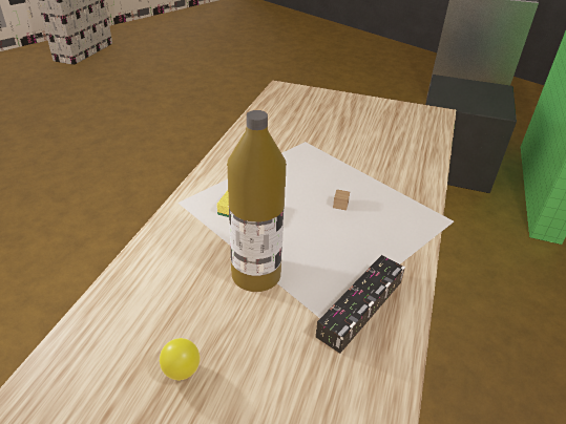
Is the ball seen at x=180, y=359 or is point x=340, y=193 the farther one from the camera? Point x=340, y=193, I'd say.
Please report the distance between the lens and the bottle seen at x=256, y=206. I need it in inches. Maybe 27.9 inches.
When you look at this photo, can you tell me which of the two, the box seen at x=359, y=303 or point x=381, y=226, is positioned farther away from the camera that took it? Point x=381, y=226 is further away.
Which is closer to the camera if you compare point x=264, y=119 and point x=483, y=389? Point x=264, y=119.
